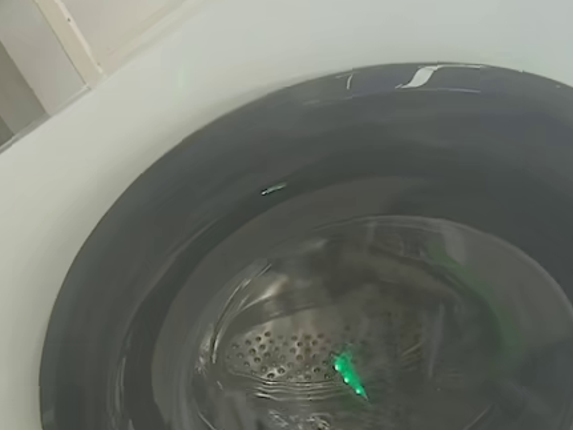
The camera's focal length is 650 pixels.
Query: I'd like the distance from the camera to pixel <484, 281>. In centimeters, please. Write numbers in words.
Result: fifty-two centimetres
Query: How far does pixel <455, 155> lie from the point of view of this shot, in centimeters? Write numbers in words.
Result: forty-five centimetres
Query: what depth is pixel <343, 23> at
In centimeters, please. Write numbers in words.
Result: forty-four centimetres
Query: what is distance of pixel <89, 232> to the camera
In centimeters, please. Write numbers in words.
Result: forty-six centimetres
